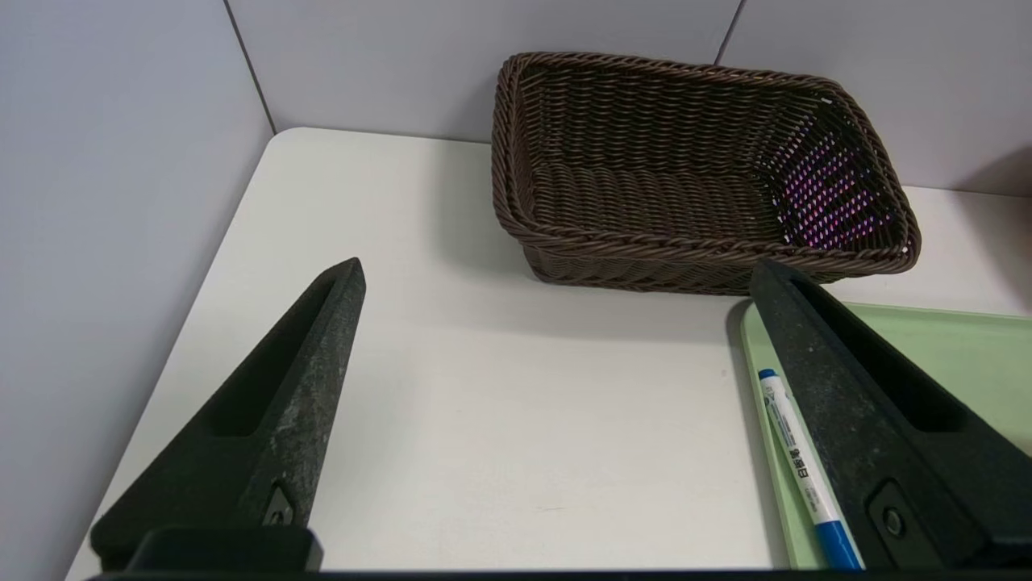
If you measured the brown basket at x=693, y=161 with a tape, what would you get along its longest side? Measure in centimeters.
30.0 cm.
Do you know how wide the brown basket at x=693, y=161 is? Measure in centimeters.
19.3 cm.
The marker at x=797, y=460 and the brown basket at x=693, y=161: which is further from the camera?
The brown basket.
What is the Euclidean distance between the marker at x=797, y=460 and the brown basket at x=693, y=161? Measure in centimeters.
27.9 cm.
